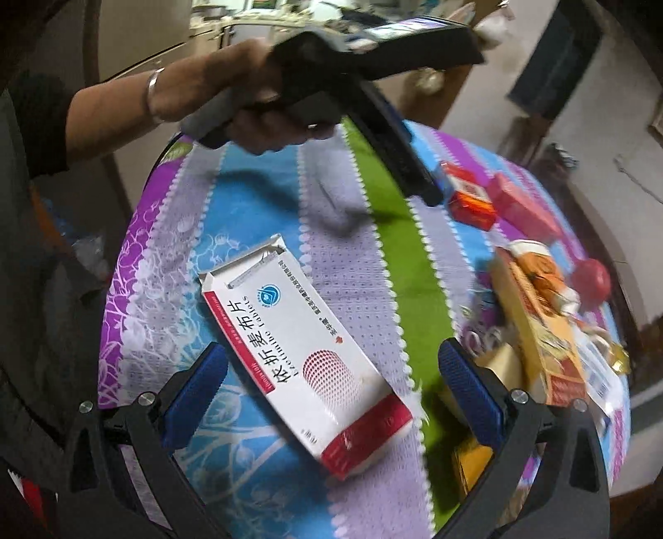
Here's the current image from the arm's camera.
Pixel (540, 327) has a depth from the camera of 12 cm.
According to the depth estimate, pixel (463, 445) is 11 cm from the camera.
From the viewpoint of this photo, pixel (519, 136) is 120 cm away.
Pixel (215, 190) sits 18 cm from the camera.
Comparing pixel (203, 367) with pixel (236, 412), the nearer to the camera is pixel (203, 367).
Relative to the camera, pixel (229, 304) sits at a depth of 13 cm.
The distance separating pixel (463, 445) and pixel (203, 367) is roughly 14 cm.
